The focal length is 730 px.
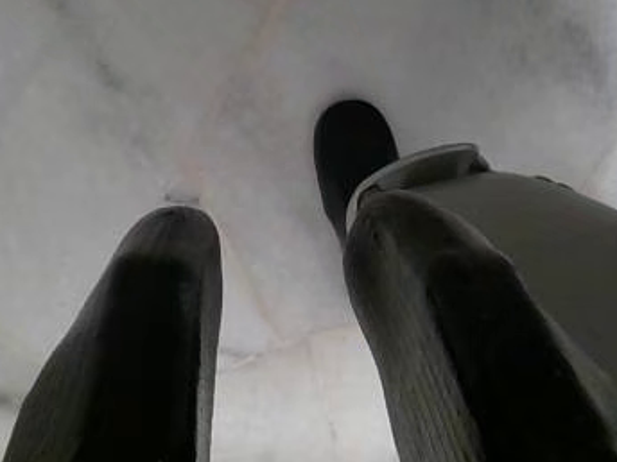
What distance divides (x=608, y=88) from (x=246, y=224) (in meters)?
0.341

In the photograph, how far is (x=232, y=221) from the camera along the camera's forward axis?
661mm

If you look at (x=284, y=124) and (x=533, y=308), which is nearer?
(x=533, y=308)

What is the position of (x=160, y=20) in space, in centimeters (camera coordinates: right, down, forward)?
(-13.3, -18.9, 63.3)

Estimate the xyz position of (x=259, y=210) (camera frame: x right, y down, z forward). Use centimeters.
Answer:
(-4.6, -1.9, 66.0)

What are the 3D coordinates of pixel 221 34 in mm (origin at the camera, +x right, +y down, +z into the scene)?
(-78, -176, 636)

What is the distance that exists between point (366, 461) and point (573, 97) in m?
0.379

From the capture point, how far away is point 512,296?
0.240ft

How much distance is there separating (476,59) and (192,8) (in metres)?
0.255

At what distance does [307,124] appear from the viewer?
65.0cm

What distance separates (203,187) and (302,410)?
0.746ft

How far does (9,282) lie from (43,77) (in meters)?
0.195

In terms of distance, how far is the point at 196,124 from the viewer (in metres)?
0.647

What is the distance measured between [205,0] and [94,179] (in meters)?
0.192

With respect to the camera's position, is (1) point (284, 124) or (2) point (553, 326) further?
(1) point (284, 124)

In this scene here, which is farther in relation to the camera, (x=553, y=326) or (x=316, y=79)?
(x=316, y=79)

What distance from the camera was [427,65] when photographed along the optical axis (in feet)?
2.124

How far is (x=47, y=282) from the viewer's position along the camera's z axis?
2.187 ft

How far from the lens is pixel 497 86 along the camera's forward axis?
2.144 ft

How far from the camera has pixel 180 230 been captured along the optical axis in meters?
0.083

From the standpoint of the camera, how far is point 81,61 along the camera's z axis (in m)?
0.636
